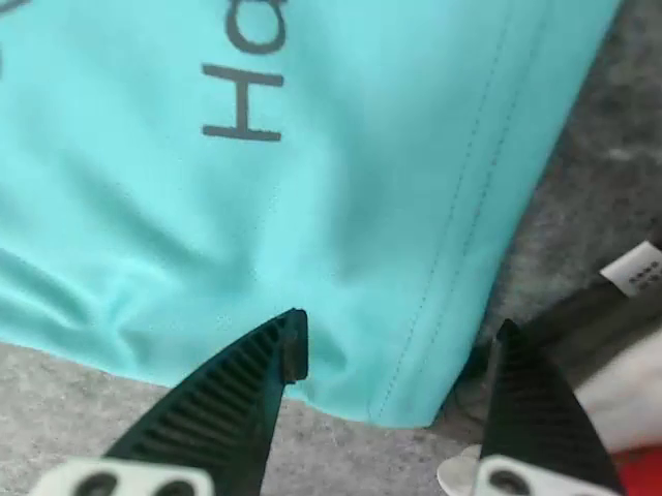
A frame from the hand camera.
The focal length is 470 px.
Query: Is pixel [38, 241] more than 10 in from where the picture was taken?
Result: nope
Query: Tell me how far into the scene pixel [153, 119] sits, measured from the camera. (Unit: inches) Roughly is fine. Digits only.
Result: 4
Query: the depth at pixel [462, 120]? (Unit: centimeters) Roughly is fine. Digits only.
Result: 11
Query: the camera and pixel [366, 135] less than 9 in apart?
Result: yep
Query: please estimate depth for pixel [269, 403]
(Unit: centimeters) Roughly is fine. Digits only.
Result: 10
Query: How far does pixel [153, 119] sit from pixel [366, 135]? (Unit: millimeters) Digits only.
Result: 51
